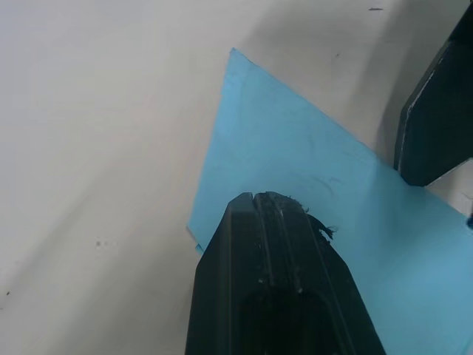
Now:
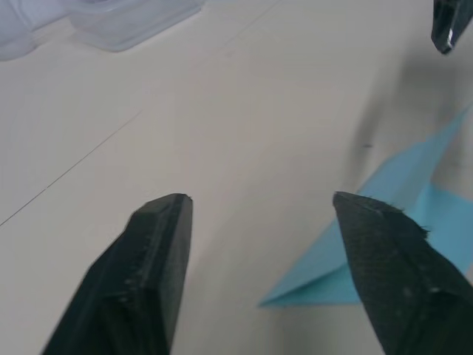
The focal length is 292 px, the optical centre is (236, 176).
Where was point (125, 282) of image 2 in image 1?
on the gripper
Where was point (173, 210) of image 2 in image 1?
on the gripper
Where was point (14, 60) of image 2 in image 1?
out of view
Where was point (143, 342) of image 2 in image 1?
on the gripper
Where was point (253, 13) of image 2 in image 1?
out of view
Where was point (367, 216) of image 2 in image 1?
on the gripper
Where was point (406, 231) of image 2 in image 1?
on the gripper
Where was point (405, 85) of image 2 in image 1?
out of view
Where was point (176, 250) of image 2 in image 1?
on the gripper
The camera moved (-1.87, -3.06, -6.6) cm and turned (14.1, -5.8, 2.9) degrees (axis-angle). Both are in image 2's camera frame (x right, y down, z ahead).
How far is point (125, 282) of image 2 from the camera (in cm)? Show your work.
In image 1: it moves with the camera, so can't triangulate
Depth by eye ≈ 5.5 cm
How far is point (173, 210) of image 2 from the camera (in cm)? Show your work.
In image 1: it moves with the camera, so can't triangulate
Depth by eye ≈ 7.5 cm
